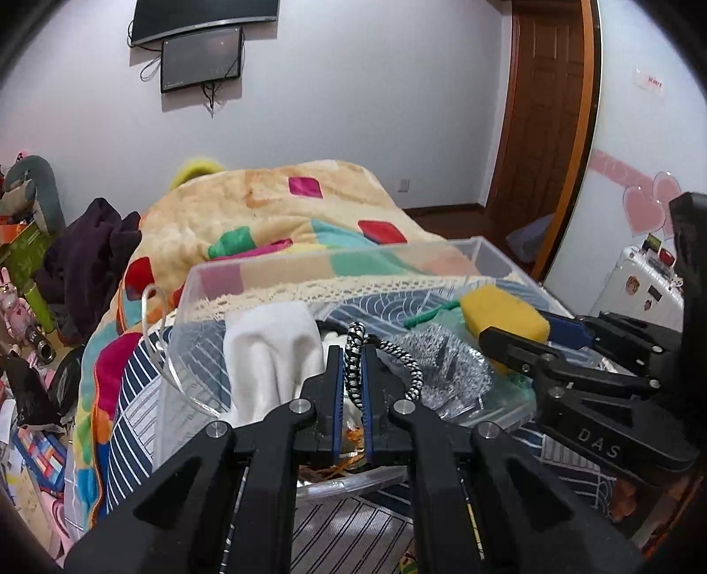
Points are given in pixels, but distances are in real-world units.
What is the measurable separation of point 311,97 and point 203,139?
23.43 inches

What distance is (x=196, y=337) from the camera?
0.16 m

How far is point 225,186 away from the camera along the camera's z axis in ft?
1.96

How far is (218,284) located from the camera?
0.19m

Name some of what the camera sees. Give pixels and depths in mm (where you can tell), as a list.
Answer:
- colourful patchwork blanket (265,212): 538 mm
- clear plastic bin (336,261)
- wooden door (544,111): 1249 mm
- white cloth (270,349): 127 mm

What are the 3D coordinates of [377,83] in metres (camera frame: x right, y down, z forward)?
(0.130, -1.150, 1.232)

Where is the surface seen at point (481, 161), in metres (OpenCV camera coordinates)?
(1.045, -1.024, 1.896)

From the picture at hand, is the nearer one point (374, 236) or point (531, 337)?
point (531, 337)

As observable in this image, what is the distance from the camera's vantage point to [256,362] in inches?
4.81

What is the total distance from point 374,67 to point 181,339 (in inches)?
64.46

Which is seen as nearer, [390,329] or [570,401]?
[570,401]

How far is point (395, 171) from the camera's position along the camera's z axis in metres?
1.66

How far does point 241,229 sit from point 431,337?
1.429 feet

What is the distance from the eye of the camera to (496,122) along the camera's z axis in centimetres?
167.8

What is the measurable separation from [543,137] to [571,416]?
6.888 feet

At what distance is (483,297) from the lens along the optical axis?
6.96 inches

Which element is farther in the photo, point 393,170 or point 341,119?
point 393,170

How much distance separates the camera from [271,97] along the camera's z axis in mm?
1077
